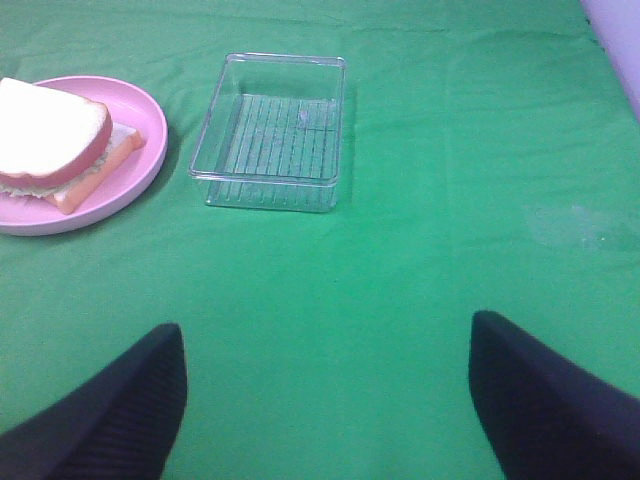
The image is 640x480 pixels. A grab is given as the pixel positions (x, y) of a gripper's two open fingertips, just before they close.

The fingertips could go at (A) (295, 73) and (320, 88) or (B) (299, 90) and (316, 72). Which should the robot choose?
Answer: B

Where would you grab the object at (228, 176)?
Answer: [[200, 121], [231, 135]]

